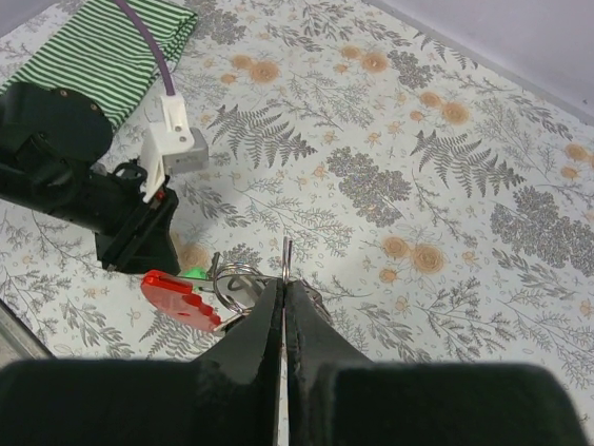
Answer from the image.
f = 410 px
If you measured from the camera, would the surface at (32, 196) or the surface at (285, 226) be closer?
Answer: the surface at (32, 196)
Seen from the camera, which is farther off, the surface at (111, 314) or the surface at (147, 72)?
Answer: the surface at (147, 72)
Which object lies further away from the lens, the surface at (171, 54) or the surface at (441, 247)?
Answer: the surface at (171, 54)
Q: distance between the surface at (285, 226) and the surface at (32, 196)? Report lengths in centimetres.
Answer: approximately 28.3 centimetres
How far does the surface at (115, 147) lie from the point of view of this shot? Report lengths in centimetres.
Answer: approximately 56.8 centimetres
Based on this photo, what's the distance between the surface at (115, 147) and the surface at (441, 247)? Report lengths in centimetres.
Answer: approximately 45.7 centimetres
